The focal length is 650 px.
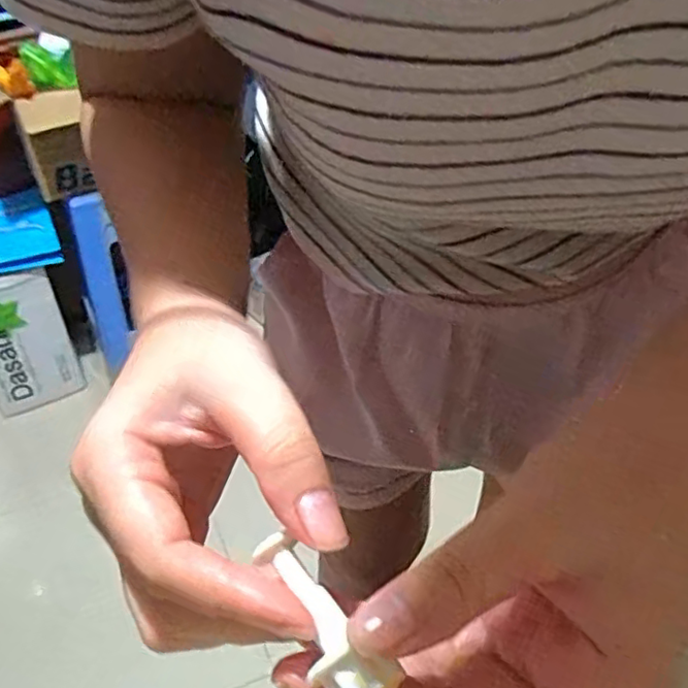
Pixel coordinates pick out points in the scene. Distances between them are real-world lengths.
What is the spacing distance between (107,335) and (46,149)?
438 mm

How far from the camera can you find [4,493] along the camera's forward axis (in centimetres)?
144.4

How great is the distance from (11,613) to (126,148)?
1188mm

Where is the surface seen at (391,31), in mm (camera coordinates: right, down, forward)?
(13, -97, 231)

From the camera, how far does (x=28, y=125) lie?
1304 mm

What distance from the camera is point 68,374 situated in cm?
168.7

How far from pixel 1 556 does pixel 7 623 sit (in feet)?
0.581

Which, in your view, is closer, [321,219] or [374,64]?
[374,64]

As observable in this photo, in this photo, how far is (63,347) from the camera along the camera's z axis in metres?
1.662

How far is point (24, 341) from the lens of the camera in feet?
5.128

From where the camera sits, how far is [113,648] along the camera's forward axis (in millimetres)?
1133

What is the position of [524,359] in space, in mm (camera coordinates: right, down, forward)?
(114, 14, 442)

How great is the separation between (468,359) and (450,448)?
0.304 feet

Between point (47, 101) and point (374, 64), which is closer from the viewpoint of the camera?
point (374, 64)

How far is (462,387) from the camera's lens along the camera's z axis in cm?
46.1

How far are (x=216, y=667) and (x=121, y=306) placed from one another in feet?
2.982

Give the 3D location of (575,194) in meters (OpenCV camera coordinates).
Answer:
(0.089, -0.056, 0.284)

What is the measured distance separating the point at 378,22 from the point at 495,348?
255 millimetres

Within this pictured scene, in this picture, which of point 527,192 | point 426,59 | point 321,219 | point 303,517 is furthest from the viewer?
point 321,219

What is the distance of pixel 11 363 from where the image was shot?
1.551 m

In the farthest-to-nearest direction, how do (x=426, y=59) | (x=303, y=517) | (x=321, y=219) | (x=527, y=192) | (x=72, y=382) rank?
(x=72, y=382)
(x=321, y=219)
(x=527, y=192)
(x=426, y=59)
(x=303, y=517)

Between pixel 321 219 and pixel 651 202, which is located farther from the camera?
pixel 321 219

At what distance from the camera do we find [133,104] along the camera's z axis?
0.359 meters
